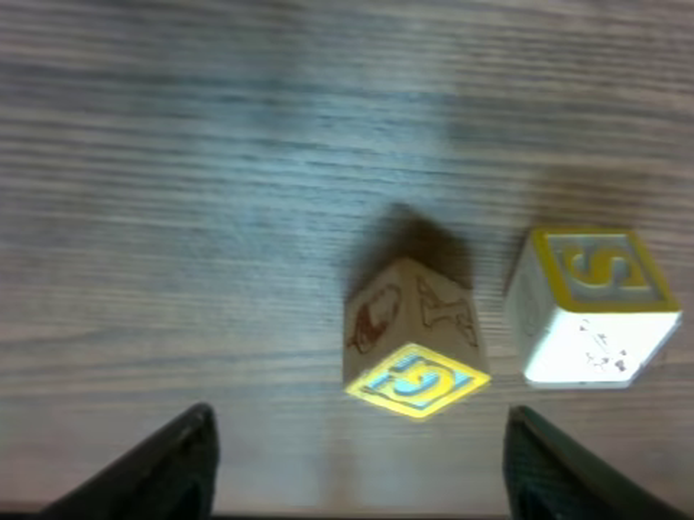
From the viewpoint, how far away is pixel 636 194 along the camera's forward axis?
118mm

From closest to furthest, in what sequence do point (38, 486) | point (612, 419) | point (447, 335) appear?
1. point (447, 335)
2. point (612, 419)
3. point (38, 486)

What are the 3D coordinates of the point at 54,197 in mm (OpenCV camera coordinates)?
(-74, -16, 120)

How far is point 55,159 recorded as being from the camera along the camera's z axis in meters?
0.11

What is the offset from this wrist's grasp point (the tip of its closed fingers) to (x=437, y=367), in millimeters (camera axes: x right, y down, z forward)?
(21, -7, 25)

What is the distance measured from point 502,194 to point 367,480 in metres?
0.20

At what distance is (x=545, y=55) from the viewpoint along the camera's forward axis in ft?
0.30

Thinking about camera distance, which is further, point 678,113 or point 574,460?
point 678,113

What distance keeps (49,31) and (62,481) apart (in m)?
0.26

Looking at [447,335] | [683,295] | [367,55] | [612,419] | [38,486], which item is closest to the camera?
[367,55]

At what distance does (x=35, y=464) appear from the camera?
246 mm

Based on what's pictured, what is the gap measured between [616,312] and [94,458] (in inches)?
9.79

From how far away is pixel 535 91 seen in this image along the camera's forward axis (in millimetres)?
99

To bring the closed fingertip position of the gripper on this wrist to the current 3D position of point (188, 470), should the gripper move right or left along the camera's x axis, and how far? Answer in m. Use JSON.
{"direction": "left", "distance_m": 0.029}

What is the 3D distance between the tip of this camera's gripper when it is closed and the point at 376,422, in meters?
0.12

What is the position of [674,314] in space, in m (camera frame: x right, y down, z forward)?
(0.076, 0.013, 0.106)

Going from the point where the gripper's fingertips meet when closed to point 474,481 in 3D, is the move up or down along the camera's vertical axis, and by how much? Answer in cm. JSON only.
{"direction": "down", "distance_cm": 9.1}

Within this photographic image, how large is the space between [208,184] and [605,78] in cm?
9.3

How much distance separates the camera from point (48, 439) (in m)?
0.22

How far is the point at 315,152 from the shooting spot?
110 millimetres

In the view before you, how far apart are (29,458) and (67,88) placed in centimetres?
22.1

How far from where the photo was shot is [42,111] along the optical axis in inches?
4.06

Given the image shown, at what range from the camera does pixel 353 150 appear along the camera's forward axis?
0.360ft

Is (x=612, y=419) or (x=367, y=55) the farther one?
(x=612, y=419)

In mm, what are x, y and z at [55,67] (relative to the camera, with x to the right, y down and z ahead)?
(-59, -39, 96)

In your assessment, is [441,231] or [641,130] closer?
[641,130]
